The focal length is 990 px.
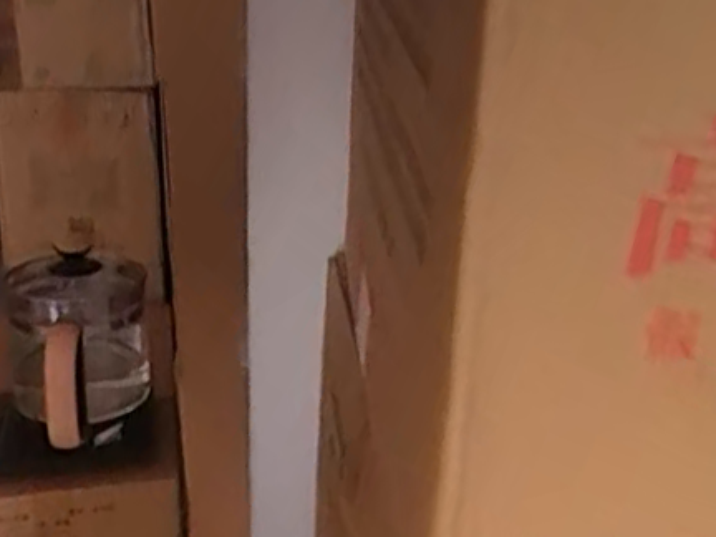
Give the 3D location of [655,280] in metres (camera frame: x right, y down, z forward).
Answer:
(0.077, 0.003, 0.254)

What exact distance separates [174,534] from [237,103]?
52.9cm

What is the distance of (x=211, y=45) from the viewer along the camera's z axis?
921mm

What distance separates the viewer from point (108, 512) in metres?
1.098

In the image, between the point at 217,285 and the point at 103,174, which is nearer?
the point at 217,285

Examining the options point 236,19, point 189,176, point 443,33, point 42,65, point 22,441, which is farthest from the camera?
point 42,65

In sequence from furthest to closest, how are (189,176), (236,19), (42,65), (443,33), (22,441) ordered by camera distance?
(42,65) > (22,441) > (189,176) > (236,19) > (443,33)

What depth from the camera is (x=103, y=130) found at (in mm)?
1422

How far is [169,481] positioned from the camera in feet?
3.610

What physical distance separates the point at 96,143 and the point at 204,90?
0.538 metres

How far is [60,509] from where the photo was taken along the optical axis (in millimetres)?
1102

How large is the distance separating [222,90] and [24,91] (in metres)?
0.616

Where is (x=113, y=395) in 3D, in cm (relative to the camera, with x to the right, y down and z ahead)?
(-29.3, 15.2, 120.3)

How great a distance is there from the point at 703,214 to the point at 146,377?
1026 millimetres

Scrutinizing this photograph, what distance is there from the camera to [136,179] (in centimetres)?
145.6

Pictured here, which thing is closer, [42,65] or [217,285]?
[217,285]

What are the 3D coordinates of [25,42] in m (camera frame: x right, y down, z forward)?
(-0.458, -0.312, 1.390)

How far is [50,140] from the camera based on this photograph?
142.8 centimetres

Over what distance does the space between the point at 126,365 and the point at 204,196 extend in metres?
0.281

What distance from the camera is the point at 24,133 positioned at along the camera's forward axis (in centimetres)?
142.7

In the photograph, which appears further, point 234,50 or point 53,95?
point 53,95

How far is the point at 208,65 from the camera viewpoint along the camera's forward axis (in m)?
0.923

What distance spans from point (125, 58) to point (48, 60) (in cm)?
10.6
